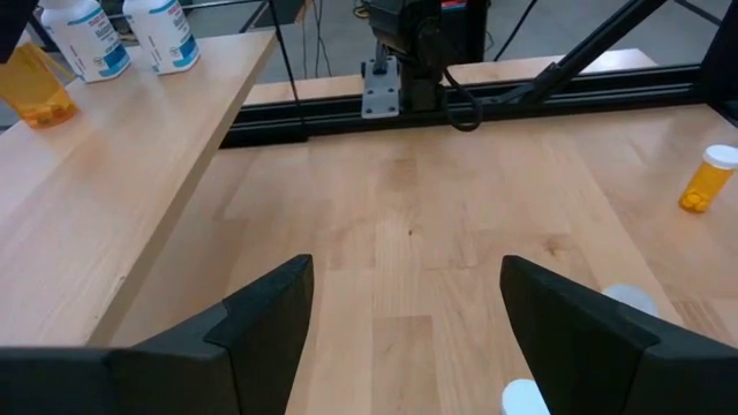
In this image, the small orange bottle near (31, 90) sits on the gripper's left.
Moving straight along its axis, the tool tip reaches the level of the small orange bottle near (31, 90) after 21 centimetres.
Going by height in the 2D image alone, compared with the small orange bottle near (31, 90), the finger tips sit lower.
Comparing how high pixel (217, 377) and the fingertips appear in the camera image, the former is lower.
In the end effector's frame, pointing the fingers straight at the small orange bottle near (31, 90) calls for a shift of 28 centimetres left and 5 centimetres up.
